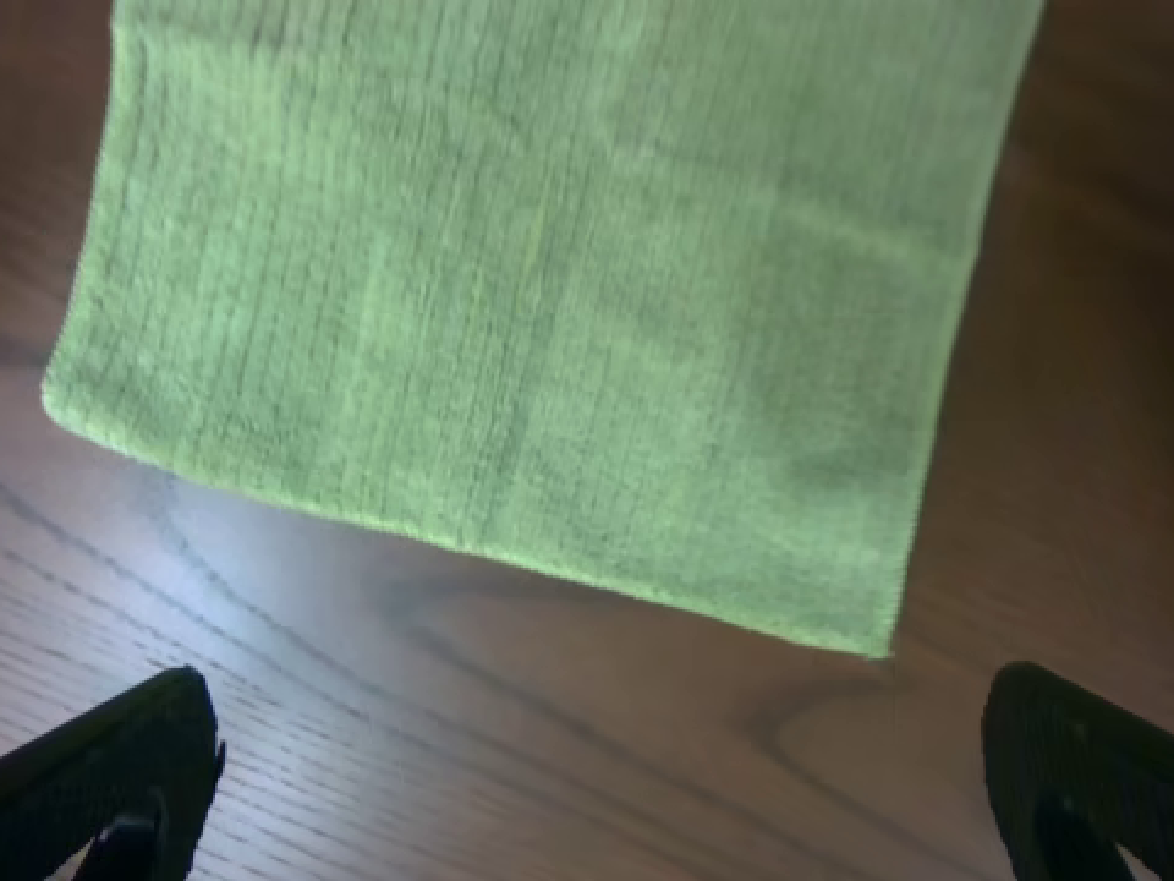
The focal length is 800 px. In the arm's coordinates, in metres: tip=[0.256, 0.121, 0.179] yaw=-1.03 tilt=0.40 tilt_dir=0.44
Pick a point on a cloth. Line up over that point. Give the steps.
Cloth: at (527, 265)
Going straight down, the gripper lands at: (567, 522)
Error right in the image ≈ -0.014 m
Error up in the image ≈ 0.089 m
Image right, in the arm's axes = (cos(yaw), sin(yaw)) = (cos(-1.03), sin(-1.03)) = (0.515, -0.857)
Image up, in the arm's axes = (-sin(yaw), cos(yaw)) = (0.857, 0.515)
Move = error right × image right + error up × image up = -0.014 × (0.515, -0.857) + 0.089 × (0.857, 0.515) = (0.069, 0.058) m
New position = tip + move = (0.256, 0.121) + (0.069, 0.058) = (0.325, 0.179) m
Length of the move = √(0.069² + 0.058²) = 0.090 m
Lined up to begin with (within 0.02 m)? 0.090 ≥ 0.02, so no
